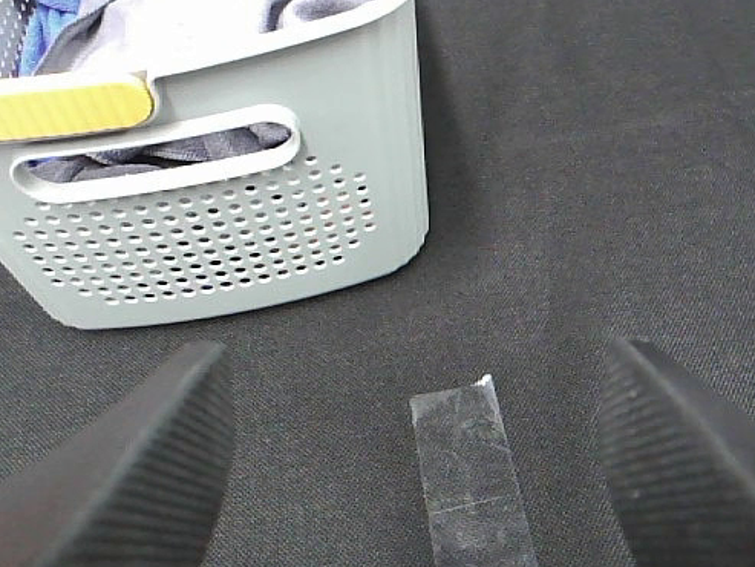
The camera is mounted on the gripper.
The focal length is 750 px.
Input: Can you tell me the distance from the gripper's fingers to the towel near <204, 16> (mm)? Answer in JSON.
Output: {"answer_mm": 351}
